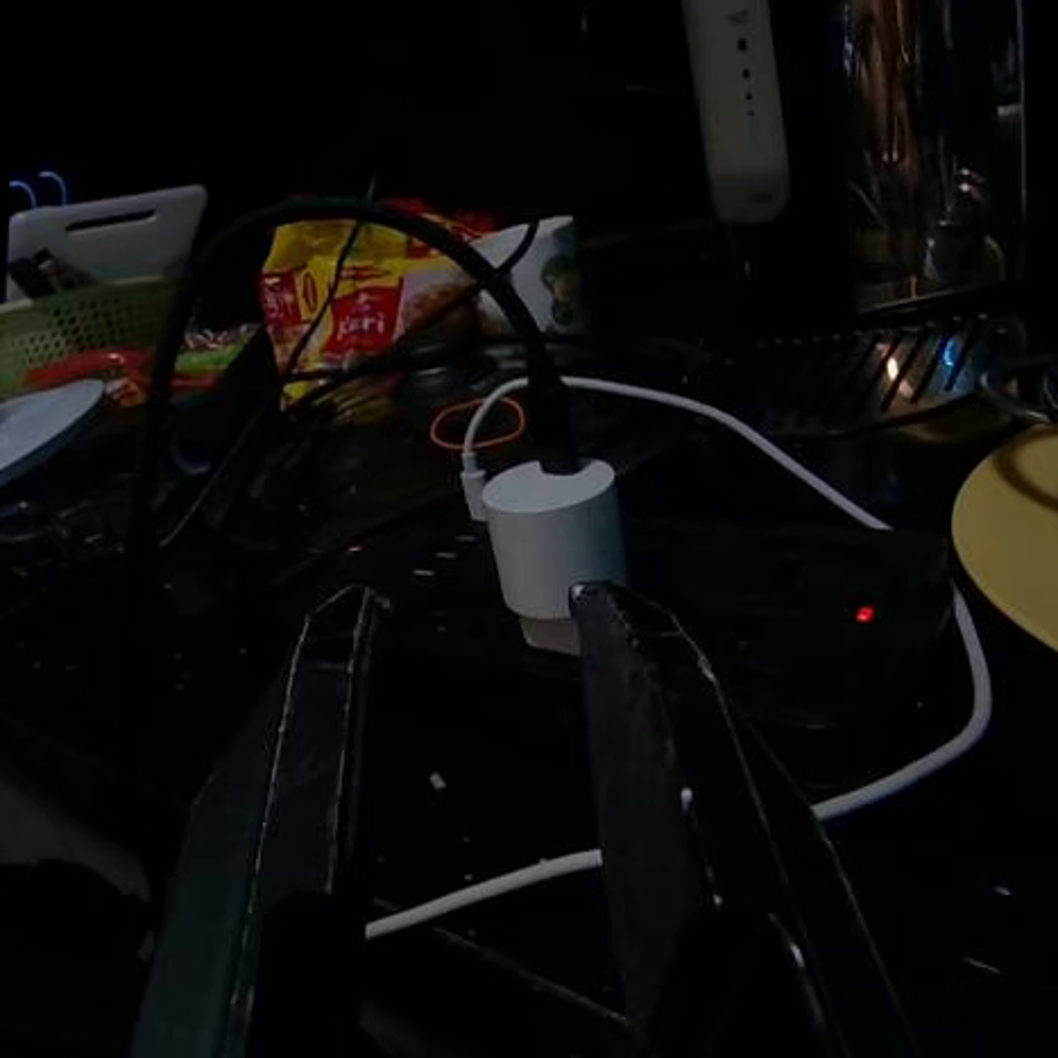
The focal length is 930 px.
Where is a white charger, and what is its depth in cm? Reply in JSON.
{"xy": [553, 544], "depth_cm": 21.8}
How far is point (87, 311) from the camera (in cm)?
82.1
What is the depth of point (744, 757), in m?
0.075
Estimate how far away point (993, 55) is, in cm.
33.3
